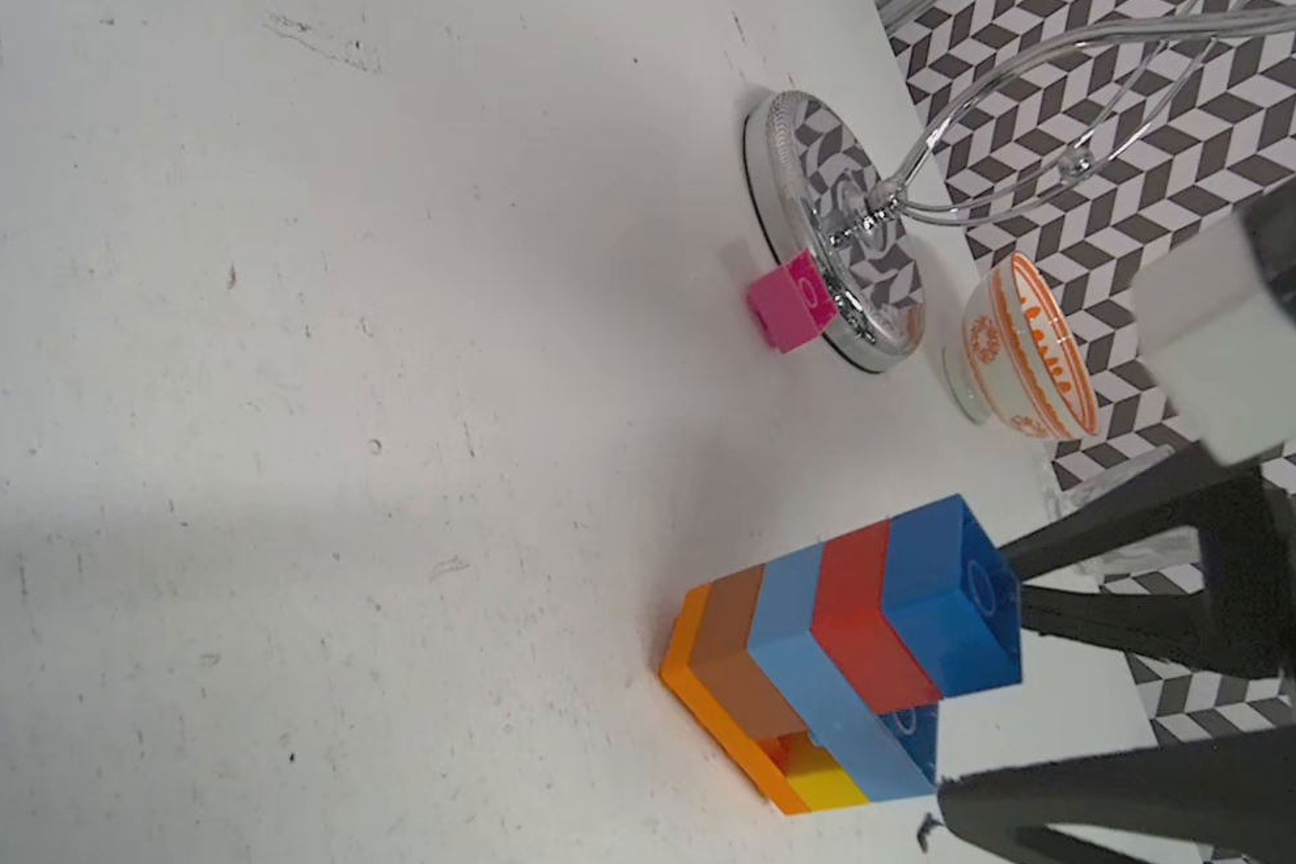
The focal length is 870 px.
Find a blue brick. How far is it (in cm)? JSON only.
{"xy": [856, 737], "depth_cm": 24.2}
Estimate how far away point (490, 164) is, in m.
0.283
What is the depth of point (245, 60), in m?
0.222
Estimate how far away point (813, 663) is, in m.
0.231
